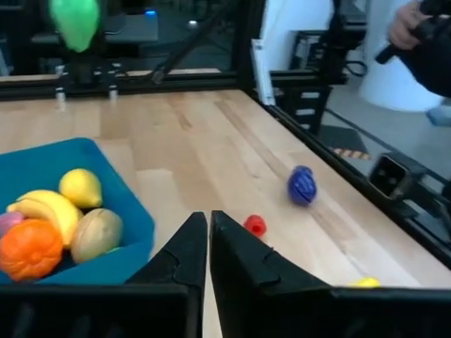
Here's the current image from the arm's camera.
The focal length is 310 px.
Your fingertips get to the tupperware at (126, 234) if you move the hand 6.2 centimetres left, 9.8 centimetres down and 15.4 centimetres forward.
